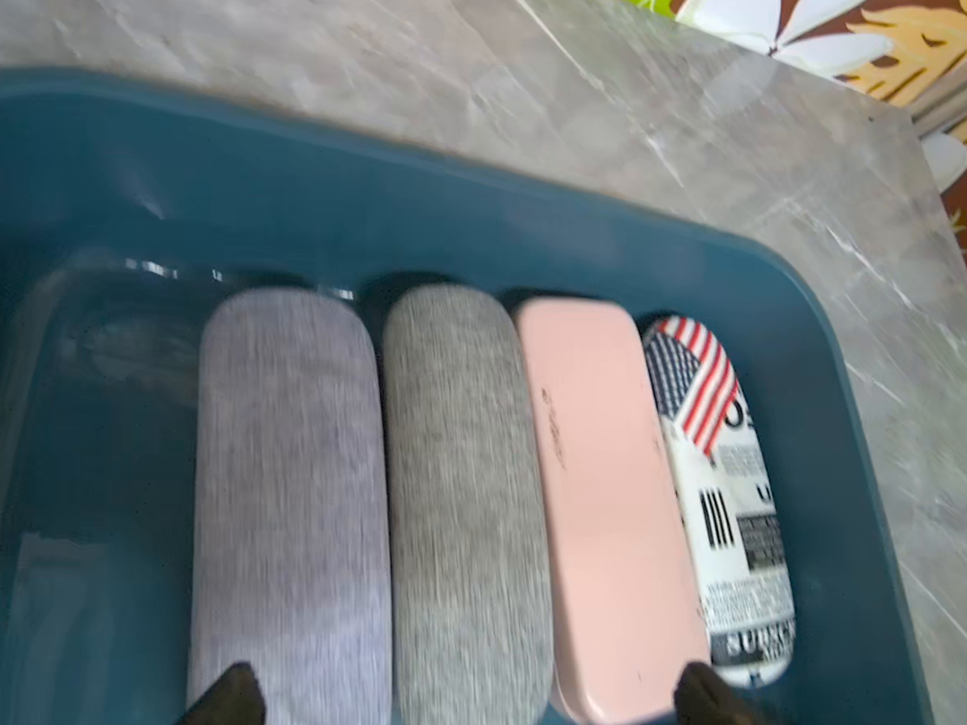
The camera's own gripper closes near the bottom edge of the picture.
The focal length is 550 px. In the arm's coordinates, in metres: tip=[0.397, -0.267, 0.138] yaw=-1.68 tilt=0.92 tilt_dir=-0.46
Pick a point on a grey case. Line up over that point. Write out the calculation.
Grey case: at (467, 513)
Going straight down, the gripper lands at: (352, 662)
Error right in the picture ≈ 0.037 m
Error up in the picture ≈ 0.043 m
Picture right, in the arm's axes = (cos(yaw), sin(yaw)) = (cos(-1.68), sin(-1.68)) = (-0.109, -0.994)
Picture up, in the arm's axes = (-sin(yaw), cos(yaw)) = (0.994, -0.109)
Move = error right × picture right + error up × picture up = 0.037 × (-0.109, -0.994) + 0.043 × (0.994, -0.109) = (0.039, -0.041) m
Goal = tip + move = (0.397, -0.267) + (0.039, -0.041) = (0.436, -0.308) m
Distance to move = √(0.039² + (-0.041)²) = 0.057 m
Lined up before the move (within 0.02 m)? 0.057 ≥ 0.02, so no
